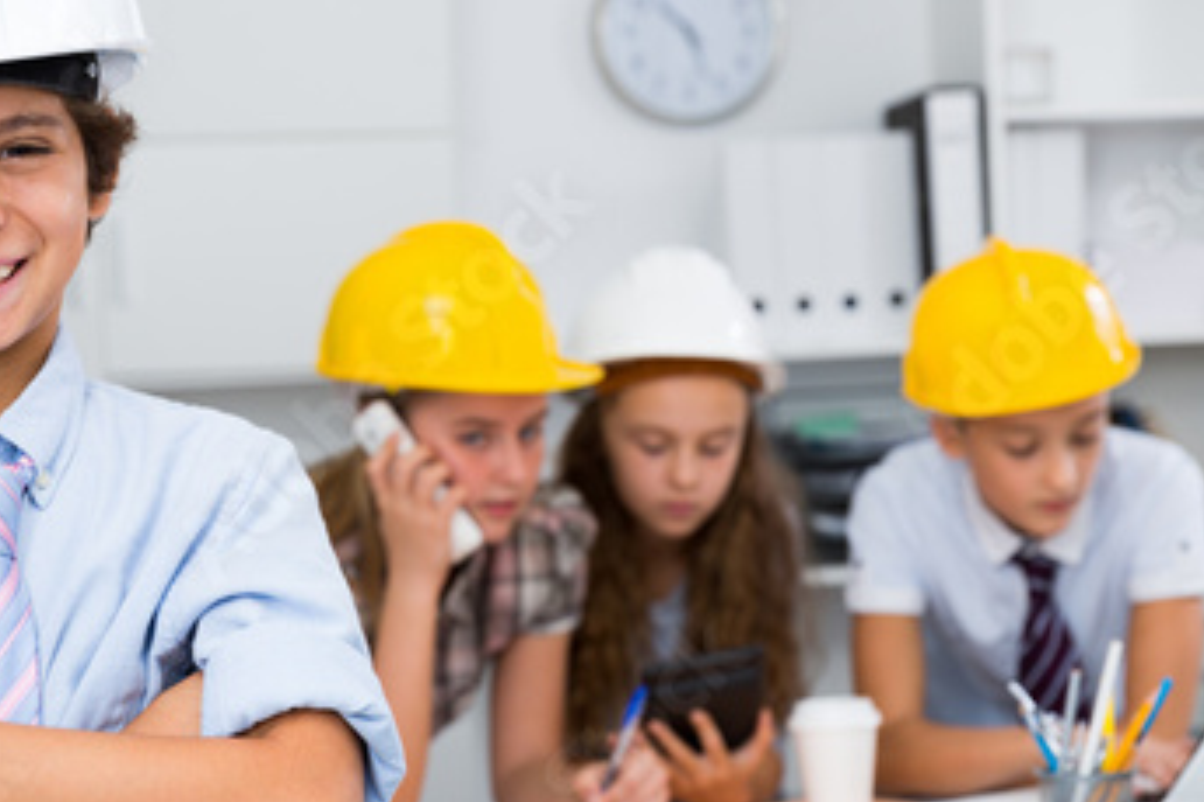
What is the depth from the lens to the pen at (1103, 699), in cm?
189.2
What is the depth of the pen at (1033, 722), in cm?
192.0
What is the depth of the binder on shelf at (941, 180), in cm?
401.6
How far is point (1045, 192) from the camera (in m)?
4.11
